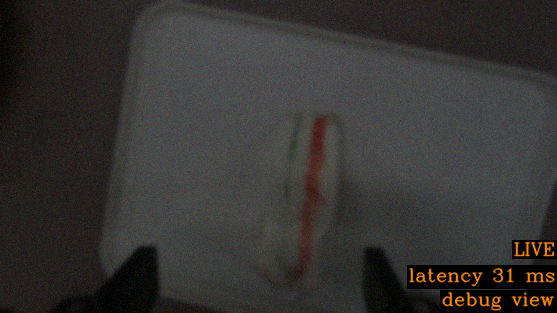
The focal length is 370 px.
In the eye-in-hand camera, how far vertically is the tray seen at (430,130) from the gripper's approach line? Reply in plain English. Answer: Move 30 mm up.
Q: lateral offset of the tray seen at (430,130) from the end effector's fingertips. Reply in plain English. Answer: Approximately 135 mm right.
